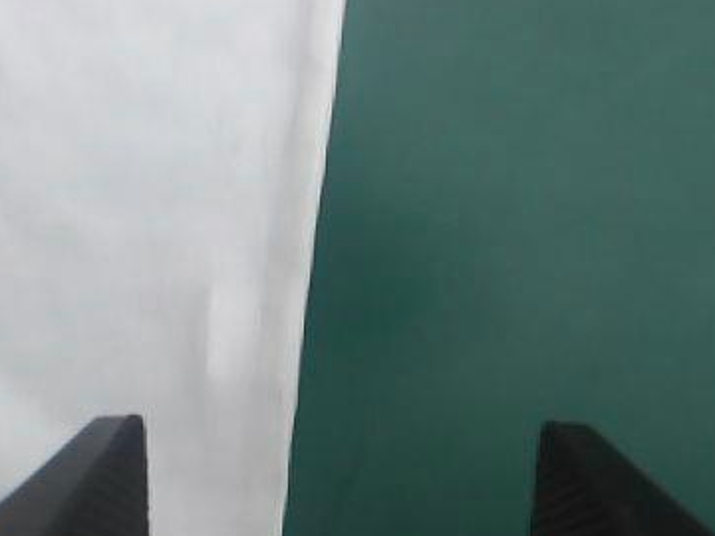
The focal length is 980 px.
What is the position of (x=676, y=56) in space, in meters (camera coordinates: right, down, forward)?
(0.074, -0.049, 0.230)

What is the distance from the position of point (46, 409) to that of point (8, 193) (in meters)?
0.052

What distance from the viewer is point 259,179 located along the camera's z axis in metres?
0.220

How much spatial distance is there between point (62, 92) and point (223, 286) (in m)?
0.057

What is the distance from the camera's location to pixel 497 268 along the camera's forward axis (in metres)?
0.234

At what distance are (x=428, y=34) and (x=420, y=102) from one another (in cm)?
1.6

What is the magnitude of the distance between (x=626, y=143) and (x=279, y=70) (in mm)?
83

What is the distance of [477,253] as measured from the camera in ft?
0.764

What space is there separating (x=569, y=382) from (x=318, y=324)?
62 mm

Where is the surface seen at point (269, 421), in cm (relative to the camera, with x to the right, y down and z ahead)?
(-2.1, 3.6, 23.4)

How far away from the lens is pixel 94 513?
0.098 meters

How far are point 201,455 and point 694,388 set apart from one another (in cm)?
11.9

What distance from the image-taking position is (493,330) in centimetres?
23.6

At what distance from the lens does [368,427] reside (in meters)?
0.237

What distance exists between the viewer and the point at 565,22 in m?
0.227

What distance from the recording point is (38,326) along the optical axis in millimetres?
225

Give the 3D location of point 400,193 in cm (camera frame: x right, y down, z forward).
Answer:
(1.0, -1.8, 23.0)

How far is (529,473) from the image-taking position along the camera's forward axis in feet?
0.786
